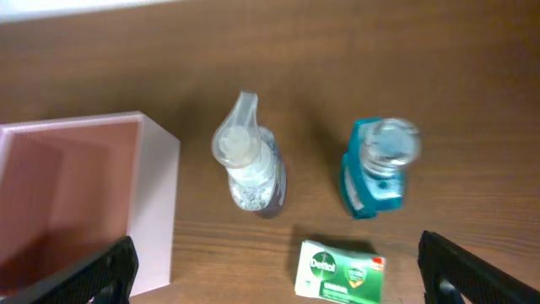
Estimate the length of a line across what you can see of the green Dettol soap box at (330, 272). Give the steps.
Real span ≈ 8.6 cm
Endpoints: (298, 267), (383, 281)
Span in pixels = √((383 − 298)² + (281 − 267)²) = 86 px
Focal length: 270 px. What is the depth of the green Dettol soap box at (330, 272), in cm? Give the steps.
Depth = focal length × real span ÷ span in pixels = 270 × 8.6 ÷ 86 = 27.0 cm
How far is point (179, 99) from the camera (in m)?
0.418
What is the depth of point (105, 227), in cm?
37.1
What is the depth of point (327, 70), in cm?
39.2
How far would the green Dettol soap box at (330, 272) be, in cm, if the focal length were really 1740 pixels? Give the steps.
Depth = focal length × real span ÷ span in pixels = 1740 × 8.6 ÷ 86 = 174.0 cm
